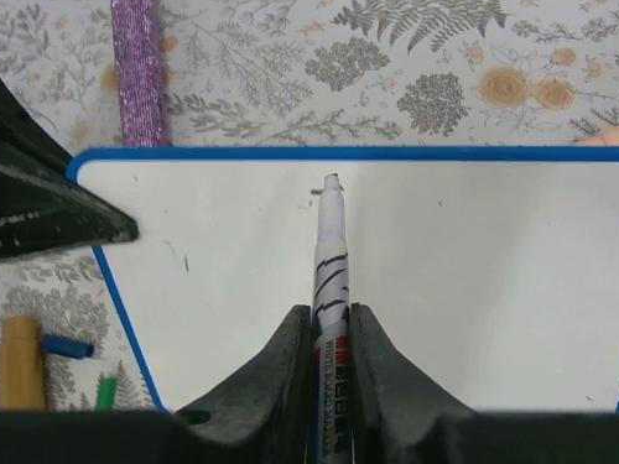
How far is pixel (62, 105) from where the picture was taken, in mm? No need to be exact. 532 millimetres.
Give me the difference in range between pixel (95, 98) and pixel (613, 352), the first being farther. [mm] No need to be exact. 255 millimetres.
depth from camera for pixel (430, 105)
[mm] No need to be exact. 455 millimetres.
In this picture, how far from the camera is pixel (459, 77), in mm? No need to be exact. 460 millimetres.
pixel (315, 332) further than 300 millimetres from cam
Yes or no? No.
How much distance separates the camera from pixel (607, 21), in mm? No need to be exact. 452 millimetres.
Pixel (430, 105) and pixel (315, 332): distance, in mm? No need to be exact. 363 millimetres.
